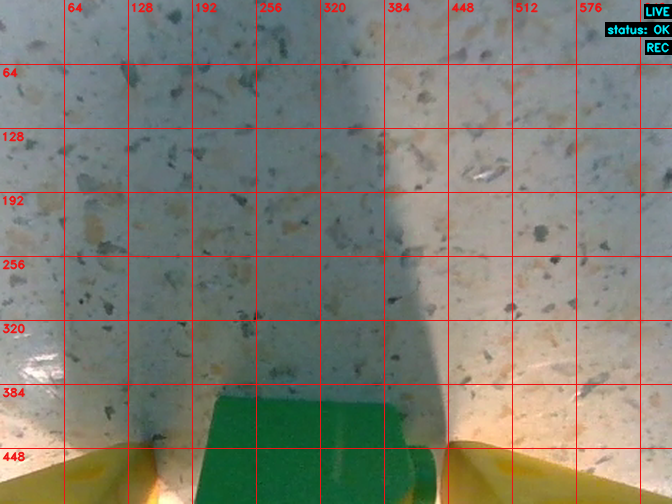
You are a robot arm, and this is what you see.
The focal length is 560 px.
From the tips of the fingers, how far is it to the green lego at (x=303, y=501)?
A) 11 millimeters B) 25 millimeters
B
